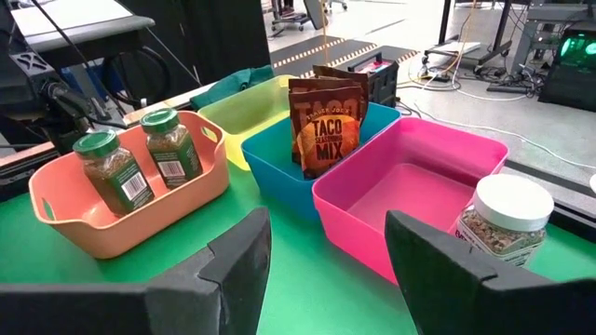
Operator: Would you be wrong to say the pink tray at pixel <413, 173> is in neither the centre nor the left of the picture?
Robot: no
Operator: Going by the picture, should the orange tray at pixel <69, 205> be shifted left or right to make it more off-centre?
Robot: left
Operator: Would the orange tray at pixel <69, 205> mostly fit inside a crop of the image's right half?
Robot: no
Operator: Suppose the planner flips the frame vertically. Which side, right or left, holds the white-lidded jar?
Robot: right
